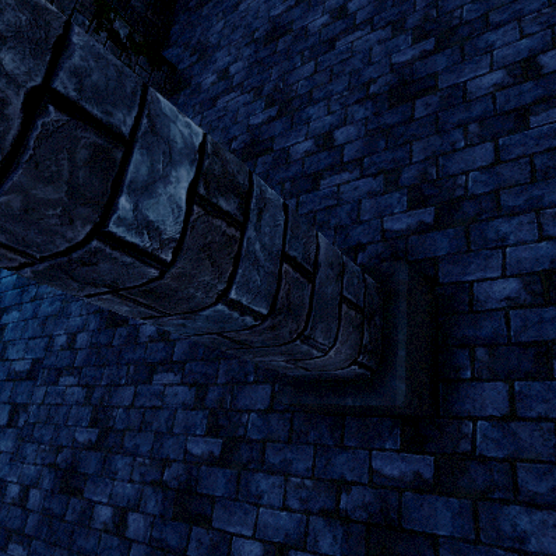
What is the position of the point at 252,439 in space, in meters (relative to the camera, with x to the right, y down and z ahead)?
(-0.16, 1.08, 2.97)

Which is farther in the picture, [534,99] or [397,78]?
[397,78]

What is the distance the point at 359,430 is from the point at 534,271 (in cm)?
130

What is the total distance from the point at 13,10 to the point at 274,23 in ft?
15.0

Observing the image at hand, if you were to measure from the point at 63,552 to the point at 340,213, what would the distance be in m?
3.48

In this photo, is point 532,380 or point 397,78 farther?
point 397,78

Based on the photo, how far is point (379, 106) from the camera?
3.44 metres

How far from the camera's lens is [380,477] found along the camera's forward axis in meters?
2.35

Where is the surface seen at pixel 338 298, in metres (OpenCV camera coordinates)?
(0.25, 0.08, 1.80)

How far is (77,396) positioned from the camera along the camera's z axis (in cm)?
443

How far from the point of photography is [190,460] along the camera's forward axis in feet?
10.6

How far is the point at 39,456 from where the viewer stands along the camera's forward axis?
174 inches

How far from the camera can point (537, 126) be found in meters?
2.57

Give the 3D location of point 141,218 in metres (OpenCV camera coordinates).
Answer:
(-0.32, -0.14, 1.11)

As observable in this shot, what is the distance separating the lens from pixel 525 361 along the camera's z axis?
212 centimetres

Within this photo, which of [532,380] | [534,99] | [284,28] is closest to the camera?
[532,380]

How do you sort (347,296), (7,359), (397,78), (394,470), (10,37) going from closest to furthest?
(10,37), (347,296), (394,470), (397,78), (7,359)

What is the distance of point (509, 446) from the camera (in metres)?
2.03

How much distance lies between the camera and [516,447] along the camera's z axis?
2.01 metres

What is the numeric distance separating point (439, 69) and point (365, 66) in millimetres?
718

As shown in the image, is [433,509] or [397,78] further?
[397,78]

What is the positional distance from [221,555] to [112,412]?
173cm

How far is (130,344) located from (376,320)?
2.86 meters
